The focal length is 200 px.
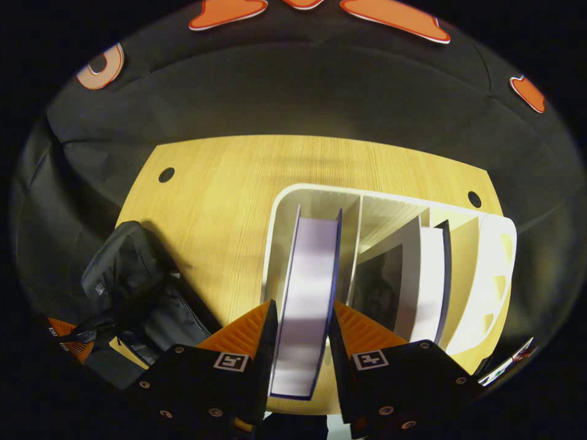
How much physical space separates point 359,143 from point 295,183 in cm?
21.4

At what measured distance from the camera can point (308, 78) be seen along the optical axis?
0.858 ft

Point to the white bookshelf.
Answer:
[490,268]

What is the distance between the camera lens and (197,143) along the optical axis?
0.498 m

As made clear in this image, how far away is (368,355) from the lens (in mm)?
61

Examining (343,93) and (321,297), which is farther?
(343,93)

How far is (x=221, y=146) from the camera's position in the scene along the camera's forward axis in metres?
0.477

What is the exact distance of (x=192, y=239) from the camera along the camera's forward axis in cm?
37.2

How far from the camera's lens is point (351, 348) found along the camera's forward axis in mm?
76

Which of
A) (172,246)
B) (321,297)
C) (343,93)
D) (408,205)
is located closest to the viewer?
(321,297)

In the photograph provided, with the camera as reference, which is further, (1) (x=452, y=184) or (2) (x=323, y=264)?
(1) (x=452, y=184)

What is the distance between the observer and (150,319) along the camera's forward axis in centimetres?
26.0

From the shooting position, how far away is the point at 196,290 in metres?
0.325

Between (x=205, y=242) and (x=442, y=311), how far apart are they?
0.394 m

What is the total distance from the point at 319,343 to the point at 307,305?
3.4cm

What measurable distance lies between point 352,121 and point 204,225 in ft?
1.359

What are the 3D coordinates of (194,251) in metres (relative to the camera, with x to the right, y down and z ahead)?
(-0.204, 0.072, 0.361)

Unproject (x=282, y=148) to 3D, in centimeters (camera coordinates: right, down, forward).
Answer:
(-2.8, -19.9, 45.4)
